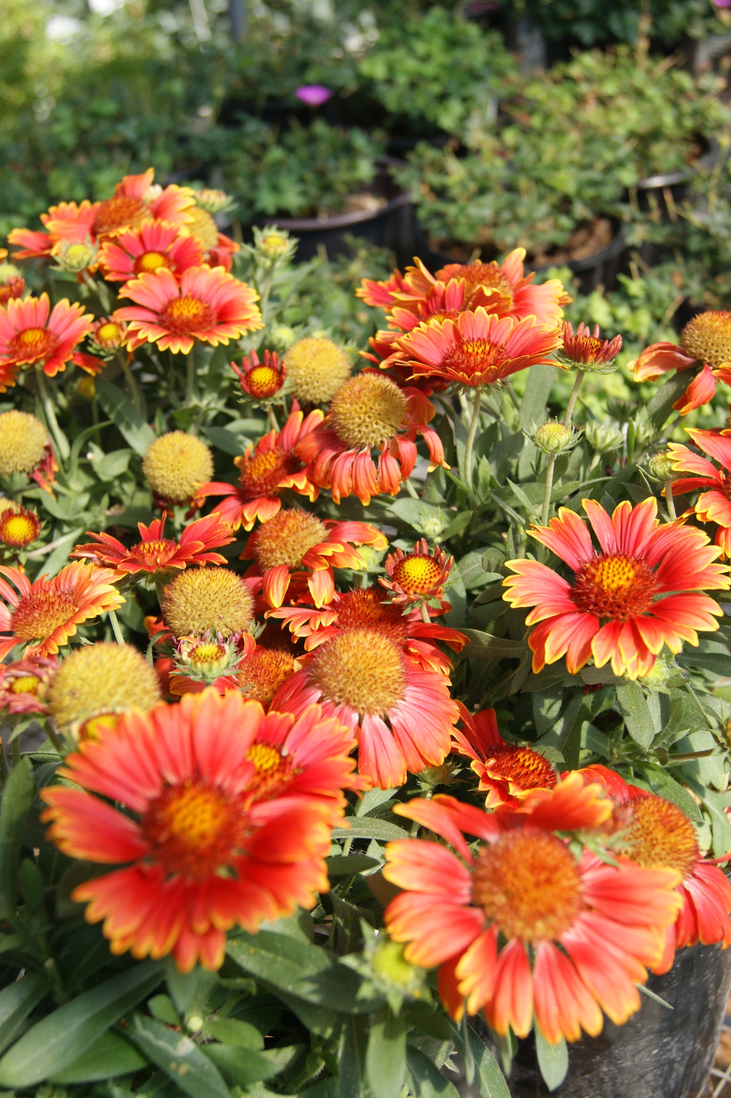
[INFO] closest to lens, the orange flower with yellow petal tips near (199, 824) or the flower stem near (471, 439): the orange flower with yellow petal tips
[INFO] closest to lens, the green leaf near (299, 970) or the spot at (713, 451): the green leaf near (299, 970)
[INFO] closest to lens, the spot at (563, 932) or the spot at (571, 739): the spot at (563, 932)
[INFO] closest to lens, the flower center disc near (528, 885) or the spot at (349, 546): the flower center disc near (528, 885)
[INFO] the flower stem near (471, 439) → the orange flower with yellow petal tips near (199, 824) length: 7.3 in
